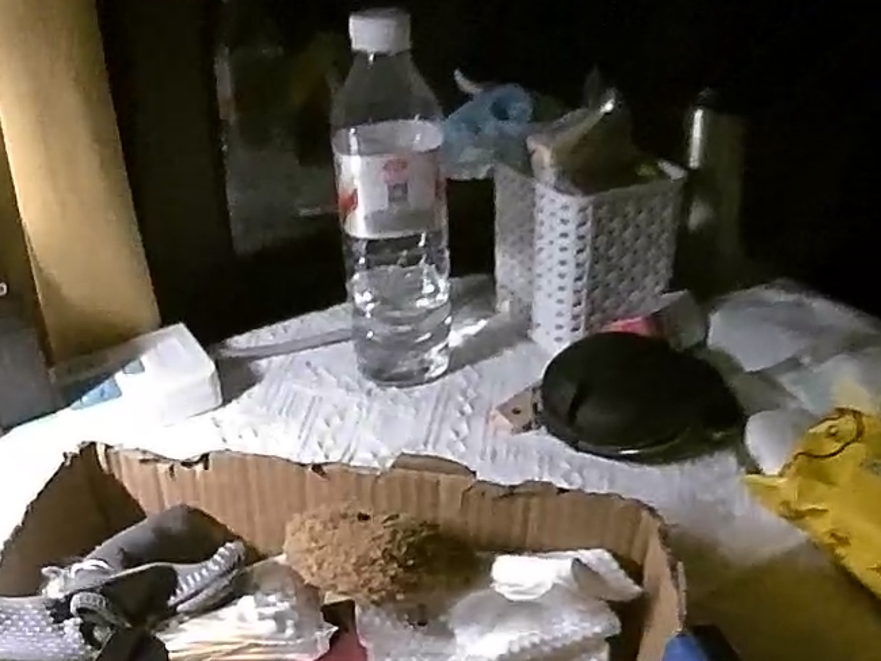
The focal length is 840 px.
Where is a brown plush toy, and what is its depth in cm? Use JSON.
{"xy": [347, 551], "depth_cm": 29.7}
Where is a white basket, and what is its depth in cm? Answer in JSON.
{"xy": [588, 263], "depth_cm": 50.3}
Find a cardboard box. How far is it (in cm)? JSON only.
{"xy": [99, 489], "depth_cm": 37.1}
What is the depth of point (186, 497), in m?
0.370
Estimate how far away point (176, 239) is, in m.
0.557
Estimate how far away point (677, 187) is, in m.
0.505
